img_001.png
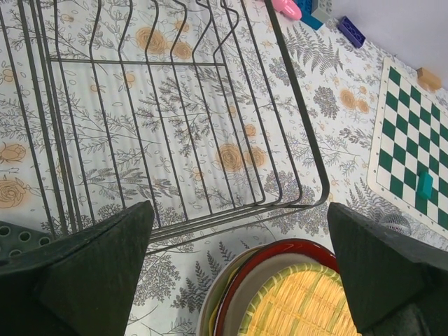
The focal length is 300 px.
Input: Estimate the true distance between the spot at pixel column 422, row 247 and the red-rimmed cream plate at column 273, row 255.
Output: ~23.9 cm
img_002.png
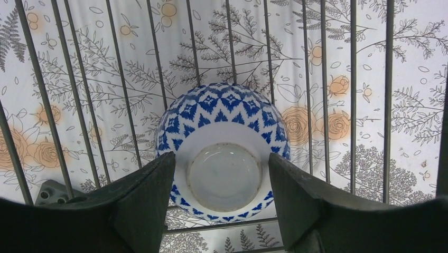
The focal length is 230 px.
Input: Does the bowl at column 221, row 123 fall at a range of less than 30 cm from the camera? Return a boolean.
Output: True
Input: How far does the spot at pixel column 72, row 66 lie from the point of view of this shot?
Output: ~20.2 cm
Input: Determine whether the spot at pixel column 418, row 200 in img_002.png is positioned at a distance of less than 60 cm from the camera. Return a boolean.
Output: True
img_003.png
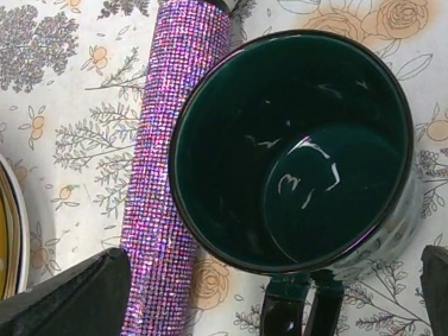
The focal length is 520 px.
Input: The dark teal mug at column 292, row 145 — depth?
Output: ~25.5 cm
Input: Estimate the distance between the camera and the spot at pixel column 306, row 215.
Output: ~24.6 cm
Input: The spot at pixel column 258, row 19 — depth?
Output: ~30.1 cm
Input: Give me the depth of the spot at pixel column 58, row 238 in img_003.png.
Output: ~31.8 cm
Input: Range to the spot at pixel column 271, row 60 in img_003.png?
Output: ~19.8 cm
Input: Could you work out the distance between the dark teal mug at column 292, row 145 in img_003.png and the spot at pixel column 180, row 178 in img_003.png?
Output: ~8.1 cm
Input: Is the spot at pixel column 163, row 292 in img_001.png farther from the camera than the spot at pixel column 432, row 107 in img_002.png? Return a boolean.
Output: True
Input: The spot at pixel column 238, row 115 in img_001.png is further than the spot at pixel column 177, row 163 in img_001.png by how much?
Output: ~5.8 cm
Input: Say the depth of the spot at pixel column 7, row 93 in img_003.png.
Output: ~37.5 cm
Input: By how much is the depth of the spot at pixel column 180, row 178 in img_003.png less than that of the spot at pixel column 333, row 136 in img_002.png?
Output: 3.3 cm
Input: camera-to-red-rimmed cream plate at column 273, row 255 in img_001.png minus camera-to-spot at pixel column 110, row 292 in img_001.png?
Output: ~20.9 cm
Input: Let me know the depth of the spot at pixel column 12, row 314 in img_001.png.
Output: ~6.3 cm
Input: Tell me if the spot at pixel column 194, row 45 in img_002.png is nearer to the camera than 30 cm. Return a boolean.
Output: True
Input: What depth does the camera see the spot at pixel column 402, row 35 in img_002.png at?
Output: ~20.8 cm
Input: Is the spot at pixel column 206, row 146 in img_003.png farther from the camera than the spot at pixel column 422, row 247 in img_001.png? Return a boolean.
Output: True
